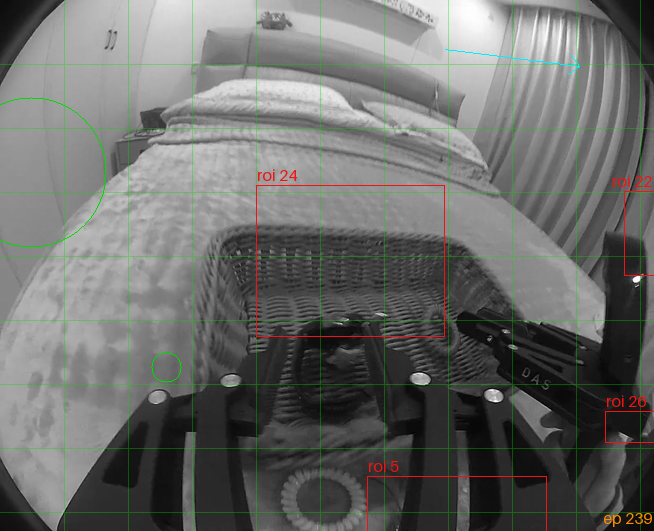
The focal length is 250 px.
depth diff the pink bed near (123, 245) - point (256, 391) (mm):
160
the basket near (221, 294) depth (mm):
163
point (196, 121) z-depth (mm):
727
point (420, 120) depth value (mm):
1069
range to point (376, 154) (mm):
863
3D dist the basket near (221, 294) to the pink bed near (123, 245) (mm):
200
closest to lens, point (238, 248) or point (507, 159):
point (238, 248)
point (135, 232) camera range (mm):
260
